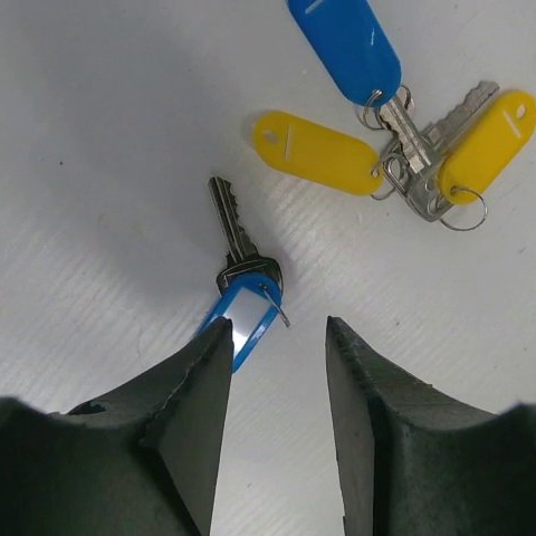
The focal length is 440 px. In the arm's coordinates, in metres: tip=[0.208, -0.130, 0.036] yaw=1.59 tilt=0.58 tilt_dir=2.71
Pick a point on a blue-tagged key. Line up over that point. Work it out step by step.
Blue-tagged key: at (249, 284)
Spot straight below the gripper: (267, 301)
Error right in the picture ≈ -0.006 m
Error up in the picture ≈ 0.008 m
Picture right, in the arm's axes = (cos(yaw), sin(yaw)) = (cos(1.59), sin(1.59)) = (-0.019, 1.000)
Picture up, in the arm's axes = (-sin(yaw), cos(yaw)) = (-1.000, -0.019)
Move = error right * picture right + error up * picture up = -0.006 * (-0.019, 1.000) + 0.008 * (-1.000, -0.019) = (-0.008, -0.006) m
New position = tip + move = (0.208, -0.130) + (-0.008, -0.006) = (0.200, -0.136) m
Distance to move = sqrt((-0.008)^2 + (-0.006)^2) = 0.010 m
Lined up to begin with (within 0.02 m)? 0.010 < 0.02, so yes
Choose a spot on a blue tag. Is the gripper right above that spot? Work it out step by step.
Blue tag: at (343, 32)
Spot straight below the gripper: (267, 301)
Error right in the picture ≈ 0.024 m
Error up in the picture ≈ 0.092 m
Picture right, in the arm's axes = (cos(yaw), sin(yaw)) = (cos(1.59), sin(1.59)) = (-0.019, 1.000)
Picture up, in the arm's axes = (-sin(yaw), cos(yaw)) = (-1.000, -0.019)
Move = error right * picture right + error up * picture up = 0.024 * (-0.019, 1.000) + 0.092 * (-1.000, -0.019) = (-0.092, 0.022) m
New position = tip + move = (0.208, -0.130) + (-0.092, 0.022) = (0.116, -0.108) m
Distance to move = sqrt((-0.092)^2 + 0.022^2) = 0.095 m
Lined up (within 0.02 m)? 0.095 >= 0.02, so no
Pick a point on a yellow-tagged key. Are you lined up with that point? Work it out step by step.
Yellow-tagged key: at (304, 150)
Spot straight below the gripper: (267, 301)
Error right in the picture ≈ 0.012 m
Error up in the picture ≈ 0.056 m
Picture right, in the arm's axes = (cos(yaw), sin(yaw)) = (cos(1.59), sin(1.59)) = (-0.019, 1.000)
Picture up, in the arm's axes = (-sin(yaw), cos(yaw)) = (-1.000, -0.019)
Move = error right * picture right + error up * picture up = 0.012 * (-0.019, 1.000) + 0.056 * (-1.000, -0.019) = (-0.056, 0.011) m
New position = tip + move = (0.208, -0.130) + (-0.056, 0.011) = (0.152, -0.119) m
Distance to move = sqrt((-0.056)^2 + 0.011^2) = 0.057 m
Lined up (within 0.02 m)? 0.057 >= 0.02, so no
